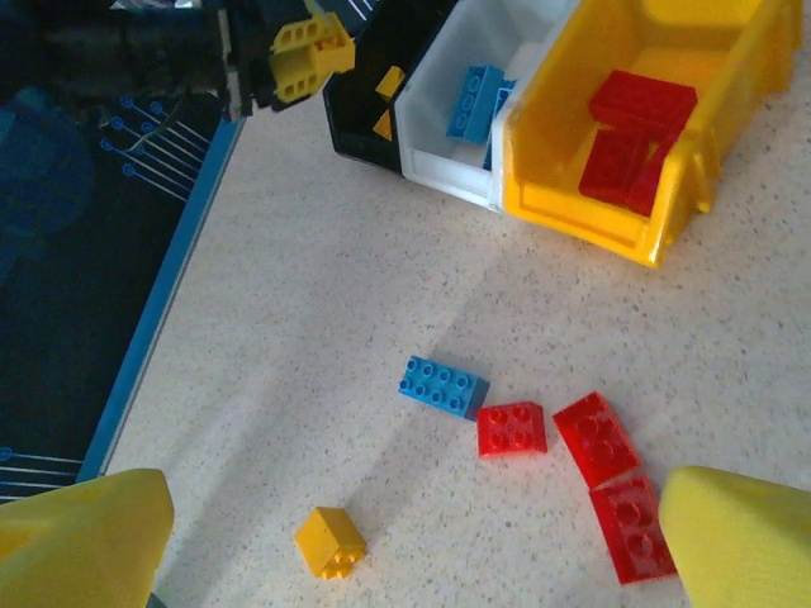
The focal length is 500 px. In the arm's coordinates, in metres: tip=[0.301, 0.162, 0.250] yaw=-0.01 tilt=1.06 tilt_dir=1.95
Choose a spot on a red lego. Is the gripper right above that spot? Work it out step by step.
Red lego: at (626, 507)
Where the gripper would land: (667, 538)
Offset right in the picture ≈ -0.013 m
Offset up in the picture ≈ 0.016 m
Picture right, in the arm's axes = (cos(yaw), sin(yaw)) = (cos(-0.01), sin(-0.01)) = (1.000, -0.010)
Picture up, in the arm's axes = (-sin(yaw), cos(yaw)) = (0.010, 1.000)
Move = offset right × picture right + offset up × picture up = -0.013 × (1.000, -0.010) + 0.016 × (0.010, 1.000) = (-0.013, 0.016) m
Target = tip + move = (0.301, 0.162) + (-0.013, 0.016) = (0.288, 0.178) m
Distance to move = √((-0.013)² + 0.016²) = 0.021 m
Lined up (within 0.02 m)? 0.021 ≥ 0.02, so no
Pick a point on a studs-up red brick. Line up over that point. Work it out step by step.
Studs-up red brick: at (603, 455)
Where the gripper would land: (667, 538)
Offset right in the picture ≈ -0.019 m
Offset up in the picture ≈ 0.044 m
Picture right, in the arm's axes = (cos(yaw), sin(yaw)) = (cos(-0.01), sin(-0.01)) = (1.000, -0.010)
Picture up, in the arm's axes = (-sin(yaw), cos(yaw)) = (0.010, 1.000)
Move = offset right × picture right + offset up × picture up = -0.019 × (1.000, -0.010) + 0.044 × (0.010, 1.000) = (-0.019, 0.044) m
Target = tip + move = (0.301, 0.162) + (-0.019, 0.044) = (0.282, 0.206) m
Distance to move = √((-0.019)² + 0.044²) = 0.048 m
Already lined up (within 0.02 m)? 0.048 ≥ 0.02, so no
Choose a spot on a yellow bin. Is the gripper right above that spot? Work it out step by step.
Yellow bin: at (651, 34)
Where the gripper would land: (667, 538)
Offset right in the picture ≈ 0.073 m, ignoring height (the point only appears left of the landing spot because of the viewpoint)
Offset up in the picture ≈ 0.332 m
Picture right, in the arm's axes = (cos(yaw), sin(yaw)) = (cos(-0.01), sin(-0.01)) = (1.000, -0.010)
Picture up, in the arm's axes = (-sin(yaw), cos(yaw)) = (0.010, 1.000)
Move = offset right × picture right + offset up × picture up = 0.073 × (1.000, -0.010) + 0.332 × (0.010, 1.000) = (0.076, 0.331) m
Target = tip + move = (0.301, 0.162) + (0.076, 0.331) = (0.377, 0.493) m
Distance to move = √(0.076² + 0.331²) = 0.340 m
Lined up (within 0.02 m)? 0.340 ≥ 0.02, so no
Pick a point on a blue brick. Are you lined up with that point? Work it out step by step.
Blue brick: at (454, 392)
Where the gripper would land: (667, 538)
Offset right in the picture ≈ -0.115 m
Offset up in the picture ≈ 0.100 m
Picture right, in the arm's axes = (cos(yaw), sin(yaw)) = (cos(-0.01), sin(-0.01)) = (1.000, -0.010)
Picture up, in the arm's axes = (-sin(yaw), cos(yaw)) = (0.010, 1.000)
Move = offset right × picture right + offset up × picture up = -0.115 × (1.000, -0.010) + 0.100 × (0.010, 1.000) = (-0.114, 0.101) m
Target = tip + move = (0.301, 0.162) + (-0.114, 0.101) = (0.187, 0.263) m
Distance to move = √((-0.114)² + 0.101²) = 0.152 m
Lined up (within 0.02 m)? 0.152 ≥ 0.02, so no
